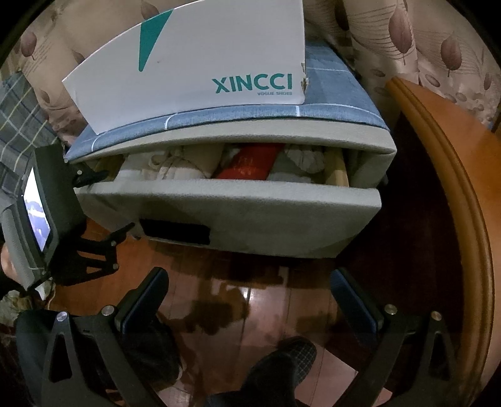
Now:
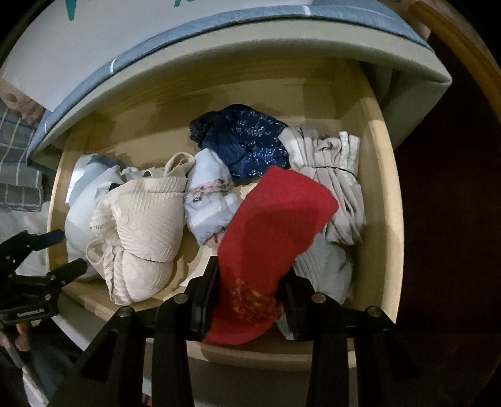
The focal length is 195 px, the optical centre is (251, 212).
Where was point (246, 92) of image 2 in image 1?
hidden
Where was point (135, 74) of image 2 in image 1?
[185, 138]
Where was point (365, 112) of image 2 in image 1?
[336, 181]
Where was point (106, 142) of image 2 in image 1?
hidden
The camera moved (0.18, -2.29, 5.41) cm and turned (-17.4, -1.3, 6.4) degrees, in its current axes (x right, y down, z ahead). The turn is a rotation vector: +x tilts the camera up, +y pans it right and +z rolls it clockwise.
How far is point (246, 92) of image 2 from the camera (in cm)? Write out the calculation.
Same point in image 1: hidden, so can't triangulate
Depth ~ 20.4 cm
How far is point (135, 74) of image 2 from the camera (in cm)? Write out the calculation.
Same point in image 1: (185, 138)
Lens distortion: too large to triangulate
Depth ~ 7.1 cm
